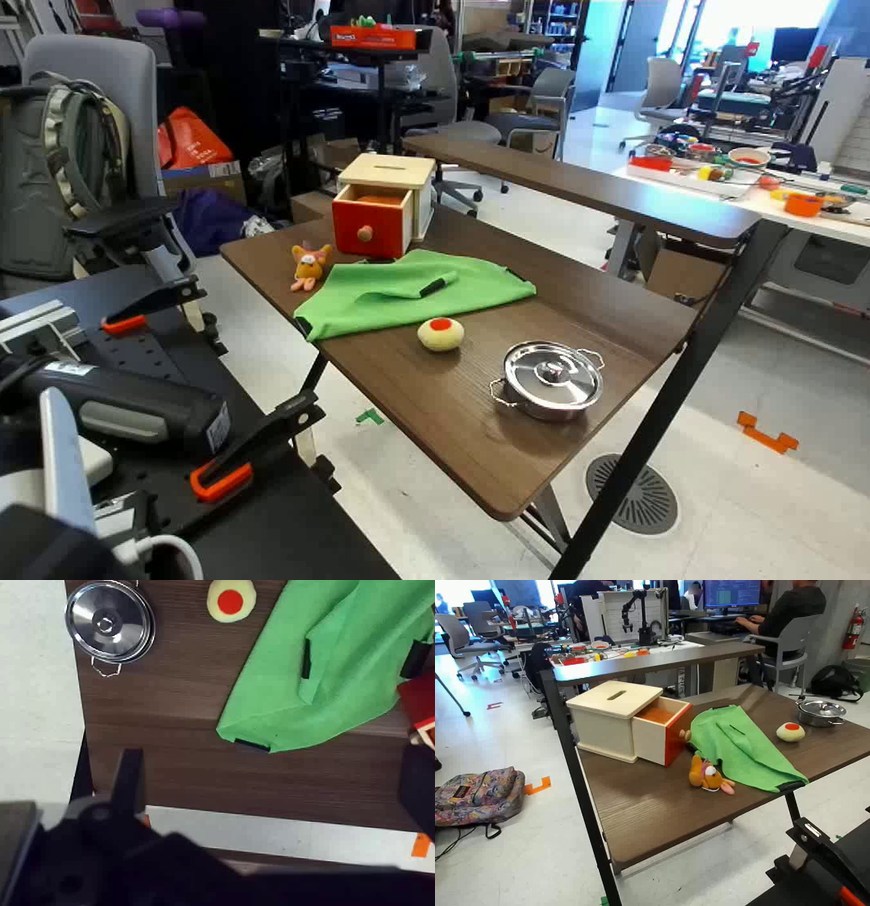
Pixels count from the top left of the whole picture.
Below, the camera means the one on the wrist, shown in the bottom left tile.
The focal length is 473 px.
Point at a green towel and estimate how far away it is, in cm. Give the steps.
Position in the image: (362, 627)
Endpoints: (280, 594), (411, 662)
Size in the image = √((411 - 280)² + (662 - 594)²) = 148 px
Real size ≈ 16.8 cm
Depth = focal length × real size / size in the image = 473 × 16.8 / 148 = 53.7 cm
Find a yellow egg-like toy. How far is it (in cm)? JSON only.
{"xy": [231, 598], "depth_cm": 51.9}
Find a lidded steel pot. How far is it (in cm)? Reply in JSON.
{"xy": [110, 620], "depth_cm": 54.2}
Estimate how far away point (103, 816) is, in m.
0.11
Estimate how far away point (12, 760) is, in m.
1.77
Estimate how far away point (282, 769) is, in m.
0.66
